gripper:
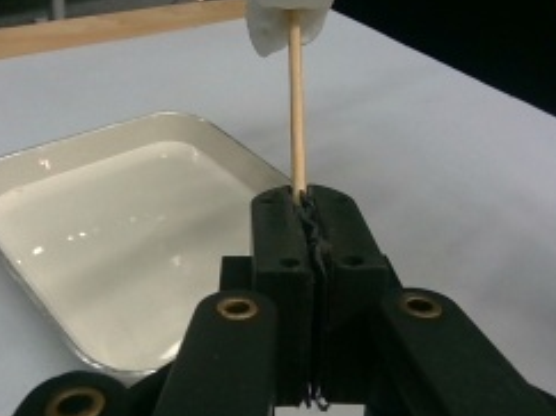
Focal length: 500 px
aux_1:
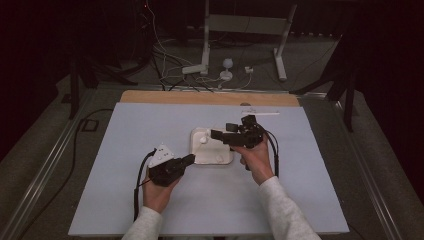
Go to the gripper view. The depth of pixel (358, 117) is 0.40 metres.
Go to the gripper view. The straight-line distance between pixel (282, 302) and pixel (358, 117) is 0.34 metres.
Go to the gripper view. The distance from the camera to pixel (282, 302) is 0.08 metres.
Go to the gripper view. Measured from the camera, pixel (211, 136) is 0.31 metres away.
